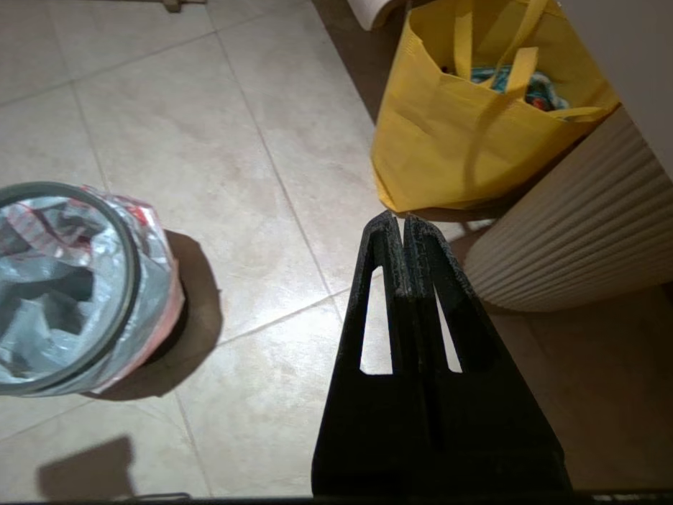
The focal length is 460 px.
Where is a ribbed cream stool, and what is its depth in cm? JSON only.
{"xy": [589, 231], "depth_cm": 42.9}
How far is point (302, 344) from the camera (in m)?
0.799
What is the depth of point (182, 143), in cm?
88.3
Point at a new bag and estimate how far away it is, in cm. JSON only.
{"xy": [28, 275], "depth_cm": 62.7}
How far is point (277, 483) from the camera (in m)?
0.741
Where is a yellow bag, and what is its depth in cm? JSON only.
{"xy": [474, 124], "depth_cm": 59.4}
